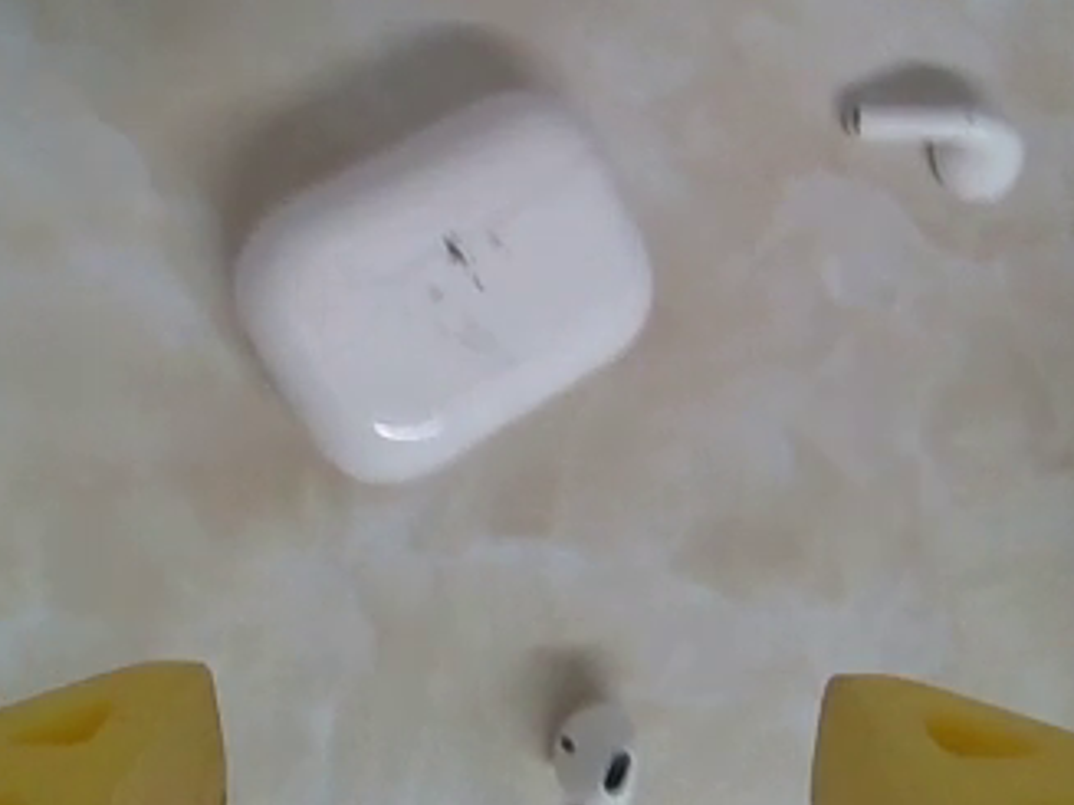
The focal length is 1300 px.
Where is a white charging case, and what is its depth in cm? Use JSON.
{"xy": [454, 277], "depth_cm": 18.3}
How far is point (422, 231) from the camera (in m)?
0.181
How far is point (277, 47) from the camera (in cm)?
19.6
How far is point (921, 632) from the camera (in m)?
0.233
